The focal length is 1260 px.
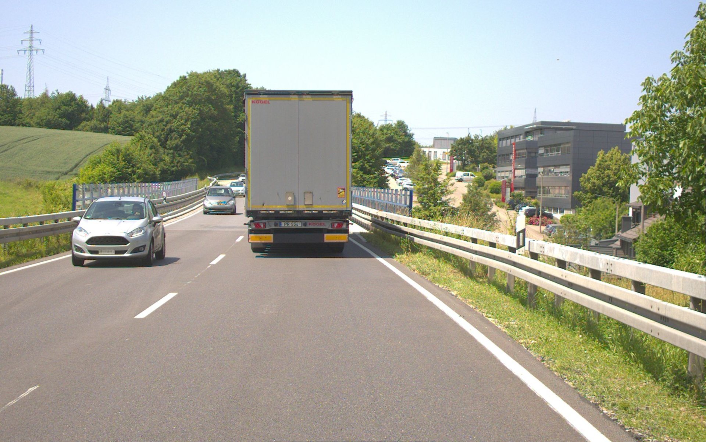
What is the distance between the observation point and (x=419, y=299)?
1873cm

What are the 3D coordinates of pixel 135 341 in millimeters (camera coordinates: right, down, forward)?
(-2248, 1295, 13135)

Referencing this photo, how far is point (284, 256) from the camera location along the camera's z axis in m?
29.8

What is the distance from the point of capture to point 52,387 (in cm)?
998

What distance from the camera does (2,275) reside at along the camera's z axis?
23389mm

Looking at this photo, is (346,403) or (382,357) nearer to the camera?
(346,403)

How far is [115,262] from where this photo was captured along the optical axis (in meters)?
28.0

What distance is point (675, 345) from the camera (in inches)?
379

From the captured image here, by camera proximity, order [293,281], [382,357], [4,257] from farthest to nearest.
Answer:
[4,257] → [293,281] → [382,357]

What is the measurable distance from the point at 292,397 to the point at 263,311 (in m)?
7.00

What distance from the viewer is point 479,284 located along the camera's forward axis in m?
21.1

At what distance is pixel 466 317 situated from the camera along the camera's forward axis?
16.0 m

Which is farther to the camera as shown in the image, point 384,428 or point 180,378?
point 180,378

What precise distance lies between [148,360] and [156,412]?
2.73m

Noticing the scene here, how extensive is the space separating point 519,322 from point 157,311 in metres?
4.70

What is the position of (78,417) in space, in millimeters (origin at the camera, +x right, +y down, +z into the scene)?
(-1876, 1377, 8680)

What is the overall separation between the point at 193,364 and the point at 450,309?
624cm

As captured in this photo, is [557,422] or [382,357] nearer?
[557,422]

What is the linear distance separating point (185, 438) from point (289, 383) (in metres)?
2.56

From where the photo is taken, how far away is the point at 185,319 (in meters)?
15.4

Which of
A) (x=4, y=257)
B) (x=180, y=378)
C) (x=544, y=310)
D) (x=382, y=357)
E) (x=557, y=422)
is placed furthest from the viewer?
(x=4, y=257)

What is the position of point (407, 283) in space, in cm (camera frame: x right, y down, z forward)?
(98, 115, 2195)

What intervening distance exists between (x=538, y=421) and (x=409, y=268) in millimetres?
17124
